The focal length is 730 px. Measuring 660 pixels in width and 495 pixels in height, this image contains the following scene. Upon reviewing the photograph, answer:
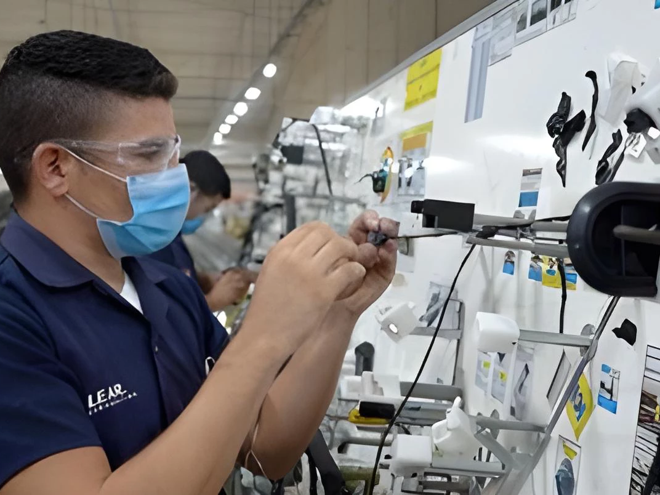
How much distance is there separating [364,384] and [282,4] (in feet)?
14.6

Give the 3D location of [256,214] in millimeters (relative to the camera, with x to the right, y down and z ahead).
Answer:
(-306, -138, 3049)

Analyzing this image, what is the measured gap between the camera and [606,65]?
3.73 feet

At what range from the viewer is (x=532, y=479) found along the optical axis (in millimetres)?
1406

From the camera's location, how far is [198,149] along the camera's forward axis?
299cm

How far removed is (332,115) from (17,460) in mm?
2609

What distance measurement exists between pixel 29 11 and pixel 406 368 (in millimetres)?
4776

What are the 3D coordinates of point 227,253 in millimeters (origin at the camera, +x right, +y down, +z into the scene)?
(-437, 25, 3125)

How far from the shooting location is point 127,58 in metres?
0.98

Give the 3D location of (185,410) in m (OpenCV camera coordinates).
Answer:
(-0.16, 0.18, 0.81)

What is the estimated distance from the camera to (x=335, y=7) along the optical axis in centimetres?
430

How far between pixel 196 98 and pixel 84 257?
5.34 meters

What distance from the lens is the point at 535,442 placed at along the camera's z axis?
1375 mm

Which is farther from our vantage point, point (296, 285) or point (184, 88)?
point (184, 88)

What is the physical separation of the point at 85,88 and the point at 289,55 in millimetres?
4700

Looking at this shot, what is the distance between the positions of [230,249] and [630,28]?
221cm

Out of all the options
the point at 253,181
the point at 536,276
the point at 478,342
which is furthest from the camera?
the point at 253,181

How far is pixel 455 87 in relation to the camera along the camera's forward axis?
195 centimetres

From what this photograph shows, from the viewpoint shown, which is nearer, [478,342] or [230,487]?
[478,342]

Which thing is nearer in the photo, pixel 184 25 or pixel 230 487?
pixel 230 487

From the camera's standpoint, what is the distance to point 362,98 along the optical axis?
313cm

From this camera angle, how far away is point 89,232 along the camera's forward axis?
102cm

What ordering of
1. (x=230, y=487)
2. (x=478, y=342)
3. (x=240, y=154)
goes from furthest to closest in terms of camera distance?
1. (x=240, y=154)
2. (x=230, y=487)
3. (x=478, y=342)
